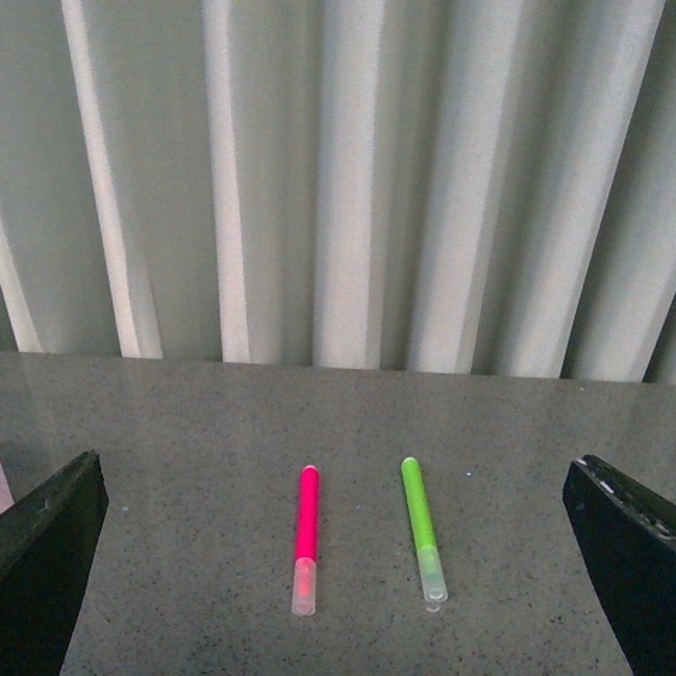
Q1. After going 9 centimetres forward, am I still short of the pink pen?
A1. Yes.

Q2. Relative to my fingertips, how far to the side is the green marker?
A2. Something like 10.0 centimetres right.

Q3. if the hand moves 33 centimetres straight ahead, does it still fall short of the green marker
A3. No.

